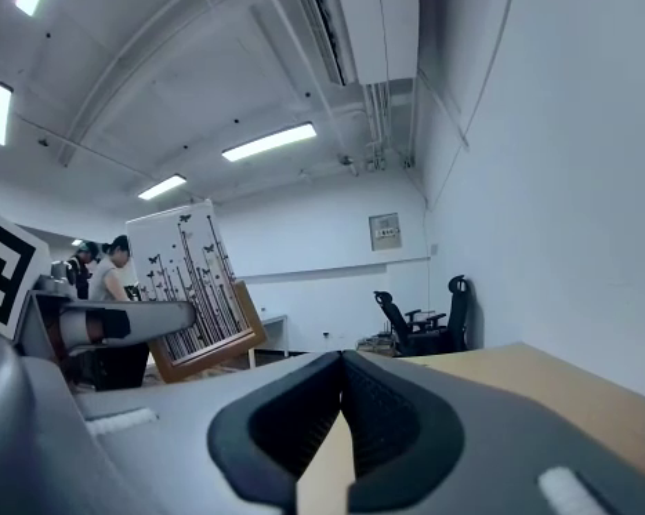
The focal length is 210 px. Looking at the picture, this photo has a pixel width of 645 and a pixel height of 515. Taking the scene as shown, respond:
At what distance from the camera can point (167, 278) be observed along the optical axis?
177 mm

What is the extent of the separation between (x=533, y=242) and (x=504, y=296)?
44.6 centimetres

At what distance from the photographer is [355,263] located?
123.36 inches

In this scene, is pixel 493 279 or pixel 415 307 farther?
pixel 415 307

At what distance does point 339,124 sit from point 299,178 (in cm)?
123.9

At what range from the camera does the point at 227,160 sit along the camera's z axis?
3058 mm

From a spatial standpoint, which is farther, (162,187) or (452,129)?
(162,187)

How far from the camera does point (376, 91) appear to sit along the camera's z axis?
5.805 feet

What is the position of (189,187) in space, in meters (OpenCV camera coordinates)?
(-2.599, -1.346, 3.646)

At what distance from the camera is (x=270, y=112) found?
231.2 cm

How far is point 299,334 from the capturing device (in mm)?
3426

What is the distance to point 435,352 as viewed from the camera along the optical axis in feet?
4.577

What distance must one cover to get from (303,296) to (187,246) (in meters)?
3.339

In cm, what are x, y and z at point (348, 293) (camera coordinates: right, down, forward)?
(40.3, 56.1, 320.6)

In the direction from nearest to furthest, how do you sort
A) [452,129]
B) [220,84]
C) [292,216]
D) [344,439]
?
[344,439] → [452,129] → [220,84] → [292,216]

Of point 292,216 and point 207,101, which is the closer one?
point 207,101

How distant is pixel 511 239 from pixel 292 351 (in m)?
3.463

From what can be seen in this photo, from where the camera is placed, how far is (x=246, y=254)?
3841 mm

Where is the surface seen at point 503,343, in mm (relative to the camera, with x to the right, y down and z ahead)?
(1107, 545, 974)

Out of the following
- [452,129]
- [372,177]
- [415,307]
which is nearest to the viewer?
[452,129]

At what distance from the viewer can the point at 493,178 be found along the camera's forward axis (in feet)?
3.031

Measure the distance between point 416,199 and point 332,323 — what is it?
7.681 ft

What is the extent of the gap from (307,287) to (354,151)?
2276 mm
